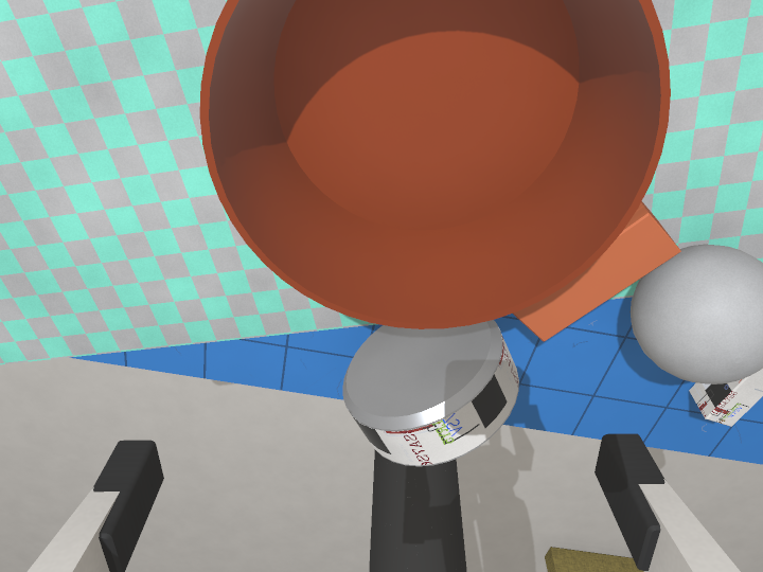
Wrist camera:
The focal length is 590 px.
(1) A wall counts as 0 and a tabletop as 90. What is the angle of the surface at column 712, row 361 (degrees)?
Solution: 71 degrees.
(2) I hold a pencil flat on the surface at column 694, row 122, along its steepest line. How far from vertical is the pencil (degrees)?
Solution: 90 degrees.
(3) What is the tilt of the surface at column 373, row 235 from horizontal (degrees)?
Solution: 76 degrees.
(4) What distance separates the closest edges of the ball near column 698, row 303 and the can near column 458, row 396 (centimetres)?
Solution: 6 cm.
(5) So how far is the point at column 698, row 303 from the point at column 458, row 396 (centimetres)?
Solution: 11 cm.
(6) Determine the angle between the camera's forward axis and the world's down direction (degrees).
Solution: 34 degrees.
